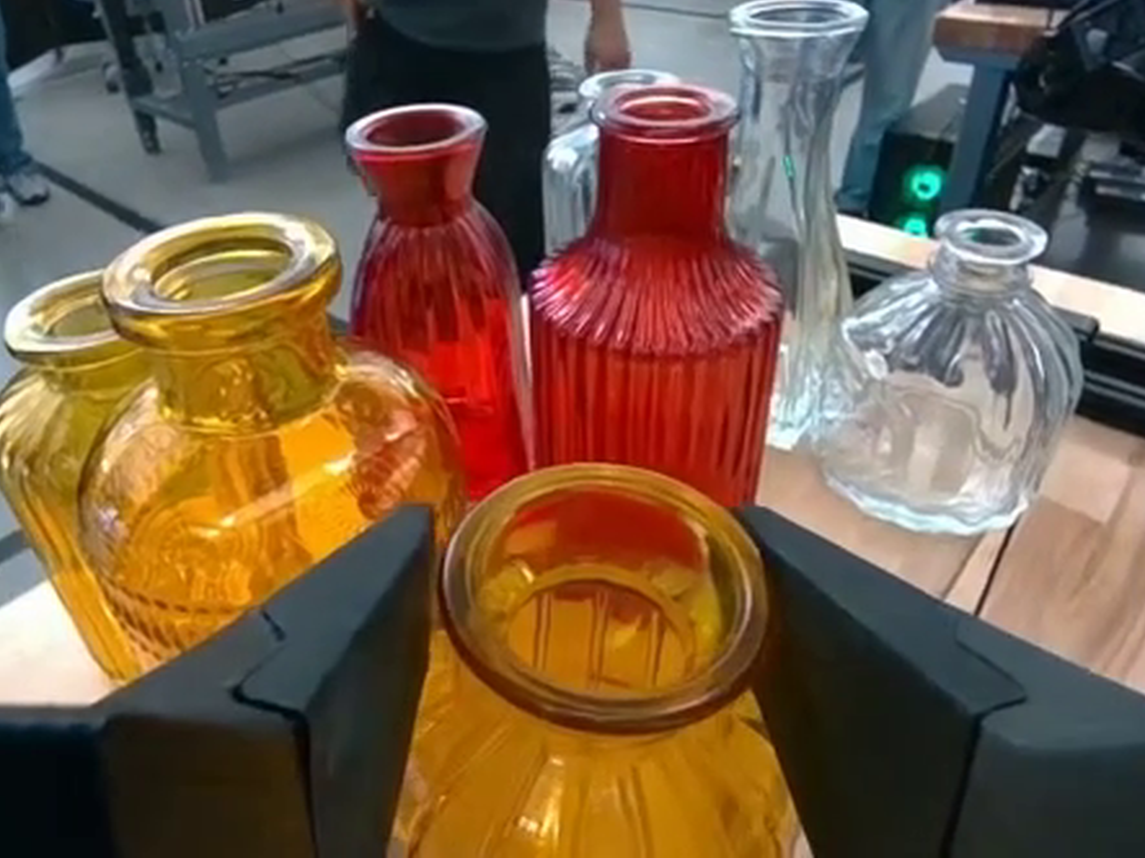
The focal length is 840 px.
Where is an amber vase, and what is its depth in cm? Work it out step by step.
Location: (280, 435)
Opposite edges: (82, 480), (373, 352)
Span in pixels = √((373 − 82)² + (480 − 352)²) = 318 px
Real span ≈ 5.6 cm
Distance = focal length × real span ÷ span in pixels = 840 × 5.6 ÷ 318 = 14.8 cm
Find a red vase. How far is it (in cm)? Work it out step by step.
Location: (652, 298)
Opposite edges: (539, 269), (782, 306)
Span in pixels = √((782 − 539)² + (306 − 269)²) = 246 px
Real span ≈ 5.5 cm
Distance = focal length × real span ÷ span in pixels = 840 × 5.5 ÷ 246 = 18.8 cm
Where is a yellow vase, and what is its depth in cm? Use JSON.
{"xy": [78, 378], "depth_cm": 16.7}
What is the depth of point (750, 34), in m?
0.221
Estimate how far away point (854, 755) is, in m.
0.075
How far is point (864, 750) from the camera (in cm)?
7.3
